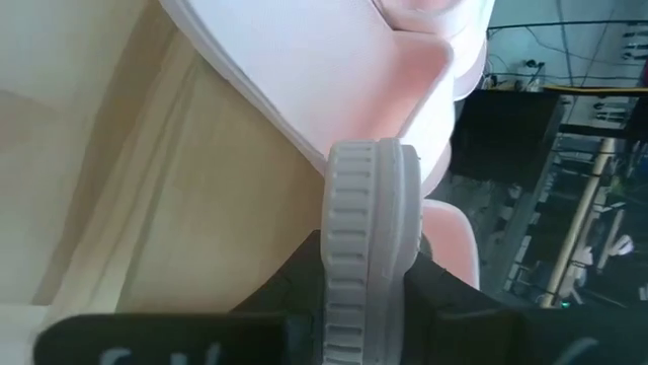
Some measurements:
- Say the depth of the point at (x=620, y=59).
- Depth: 302.6 centimeters.
- Depth of the point at (x=140, y=84) from the viewer?
- About 26.8 centimeters from the camera.
- How far does the point at (x=366, y=293) sit from the point at (x=620, y=59)?
- roughly 417.8 centimeters
- Tell me the distance from the viewpoint to the point at (x=406, y=217).
- Depth: 8.2 centimeters.
- whether the point at (x=127, y=142) is farther from the viewer than the point at (x=366, y=293)
(yes/no)
- Yes
